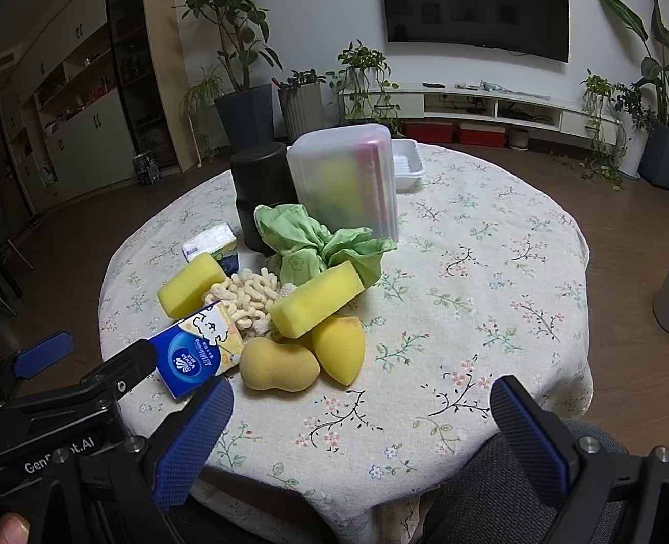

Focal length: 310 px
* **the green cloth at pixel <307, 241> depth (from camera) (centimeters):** 27.0
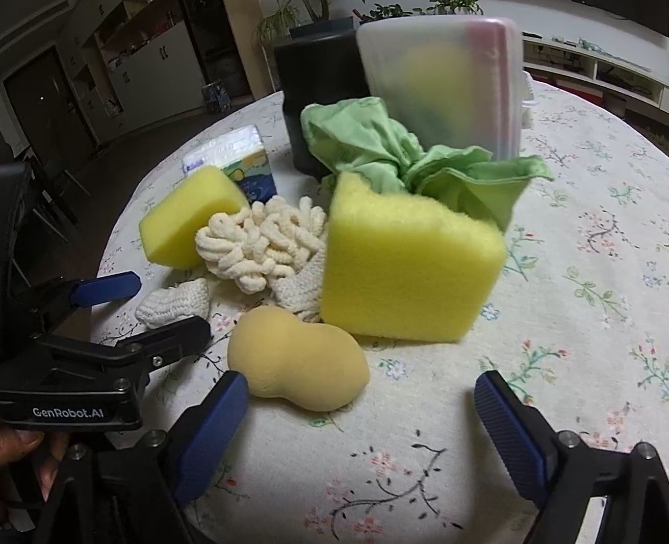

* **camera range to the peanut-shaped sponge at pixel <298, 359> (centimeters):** 10.8
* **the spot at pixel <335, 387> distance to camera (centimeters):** 10.5
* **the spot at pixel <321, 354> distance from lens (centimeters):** 10.9
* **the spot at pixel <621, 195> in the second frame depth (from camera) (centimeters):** 16.9
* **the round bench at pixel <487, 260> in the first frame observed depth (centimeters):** 30.6
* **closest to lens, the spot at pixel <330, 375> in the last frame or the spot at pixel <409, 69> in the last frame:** spot at pixel <330, 375> in the last frame
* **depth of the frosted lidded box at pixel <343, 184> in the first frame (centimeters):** 29.7
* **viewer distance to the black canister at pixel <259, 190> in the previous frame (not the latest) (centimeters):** 33.1
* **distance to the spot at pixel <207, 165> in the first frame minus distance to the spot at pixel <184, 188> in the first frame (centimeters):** 31.3
